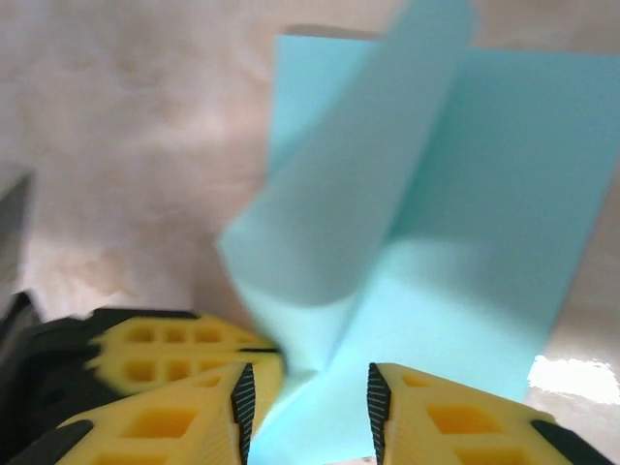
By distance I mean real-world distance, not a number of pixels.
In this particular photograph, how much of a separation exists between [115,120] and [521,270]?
0.172m

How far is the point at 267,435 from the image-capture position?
0.171 meters

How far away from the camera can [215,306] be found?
0.167m

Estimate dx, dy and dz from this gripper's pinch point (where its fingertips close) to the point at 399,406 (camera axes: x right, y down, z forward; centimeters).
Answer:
(1.5, -0.5, -2.5)

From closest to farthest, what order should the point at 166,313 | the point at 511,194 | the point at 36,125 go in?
1. the point at 511,194
2. the point at 166,313
3. the point at 36,125

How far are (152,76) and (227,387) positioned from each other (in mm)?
131

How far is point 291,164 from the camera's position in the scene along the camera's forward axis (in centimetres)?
12.8

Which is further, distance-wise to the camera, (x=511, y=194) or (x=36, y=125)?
(x=36, y=125)

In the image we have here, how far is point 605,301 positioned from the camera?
0.092m

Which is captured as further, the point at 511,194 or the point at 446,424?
the point at 511,194

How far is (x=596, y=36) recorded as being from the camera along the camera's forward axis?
8.1 cm

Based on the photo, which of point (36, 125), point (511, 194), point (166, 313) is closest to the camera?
point (511, 194)

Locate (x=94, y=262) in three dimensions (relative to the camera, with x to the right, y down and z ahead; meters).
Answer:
(-0.121, 0.014, 0.212)

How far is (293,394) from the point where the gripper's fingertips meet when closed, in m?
0.067

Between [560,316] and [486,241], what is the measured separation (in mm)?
26

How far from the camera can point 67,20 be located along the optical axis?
0.562 ft

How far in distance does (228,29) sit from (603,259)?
0.425 ft

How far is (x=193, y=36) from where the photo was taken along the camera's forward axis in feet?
0.449

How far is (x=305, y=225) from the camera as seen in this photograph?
12.8 cm

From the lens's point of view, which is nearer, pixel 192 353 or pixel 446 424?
pixel 446 424

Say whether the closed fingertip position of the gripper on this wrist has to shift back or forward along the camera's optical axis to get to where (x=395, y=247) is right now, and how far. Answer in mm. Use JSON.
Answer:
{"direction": "forward", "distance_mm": 24}

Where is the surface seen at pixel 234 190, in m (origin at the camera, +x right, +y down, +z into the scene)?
(-0.029, -0.018, 0.145)

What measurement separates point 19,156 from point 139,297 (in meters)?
0.121

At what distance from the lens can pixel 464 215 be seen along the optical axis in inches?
4.10

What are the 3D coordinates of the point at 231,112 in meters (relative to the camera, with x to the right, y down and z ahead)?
(-0.028, -0.044, 0.137)

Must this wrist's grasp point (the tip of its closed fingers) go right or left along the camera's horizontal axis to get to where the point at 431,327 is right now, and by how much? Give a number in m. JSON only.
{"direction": "right", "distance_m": 0.037}

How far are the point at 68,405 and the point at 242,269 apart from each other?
70mm
